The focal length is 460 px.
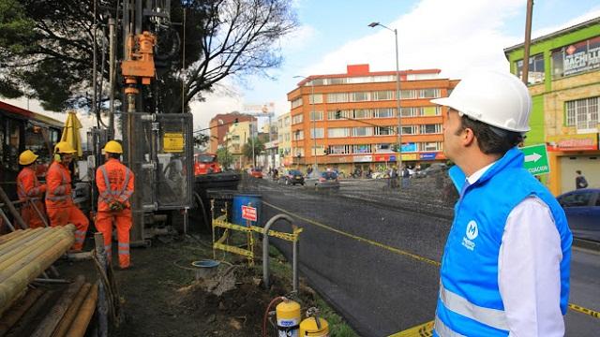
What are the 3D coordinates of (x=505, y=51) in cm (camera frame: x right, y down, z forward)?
(1389, -794, 3095)

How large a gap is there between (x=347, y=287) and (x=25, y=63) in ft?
59.0

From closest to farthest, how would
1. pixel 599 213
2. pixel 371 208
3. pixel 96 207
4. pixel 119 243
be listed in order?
pixel 119 243
pixel 96 207
pixel 599 213
pixel 371 208

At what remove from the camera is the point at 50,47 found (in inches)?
749

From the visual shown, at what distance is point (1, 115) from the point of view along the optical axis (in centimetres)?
1009

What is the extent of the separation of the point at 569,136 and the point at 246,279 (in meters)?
26.2

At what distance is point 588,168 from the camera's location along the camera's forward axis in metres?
25.5

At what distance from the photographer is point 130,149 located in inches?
337

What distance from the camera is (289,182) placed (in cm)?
4600

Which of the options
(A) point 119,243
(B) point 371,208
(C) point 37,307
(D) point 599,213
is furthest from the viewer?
(B) point 371,208

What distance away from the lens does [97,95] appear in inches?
404

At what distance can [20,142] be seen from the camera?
11016 mm

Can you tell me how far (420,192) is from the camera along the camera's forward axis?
2347 centimetres

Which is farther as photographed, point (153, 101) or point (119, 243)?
point (153, 101)

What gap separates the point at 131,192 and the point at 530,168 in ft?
32.5

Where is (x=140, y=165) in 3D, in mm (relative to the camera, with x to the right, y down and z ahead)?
(-3021, -62, 8664)

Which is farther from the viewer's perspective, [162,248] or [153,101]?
[153,101]

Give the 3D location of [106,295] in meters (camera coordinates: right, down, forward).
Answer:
(-1.66, 1.09, 3.92)

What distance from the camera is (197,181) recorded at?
39.3 ft

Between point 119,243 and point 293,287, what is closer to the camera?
point 293,287

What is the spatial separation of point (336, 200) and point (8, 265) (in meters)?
17.1

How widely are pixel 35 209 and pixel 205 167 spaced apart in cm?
2702

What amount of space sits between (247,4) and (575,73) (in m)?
18.8
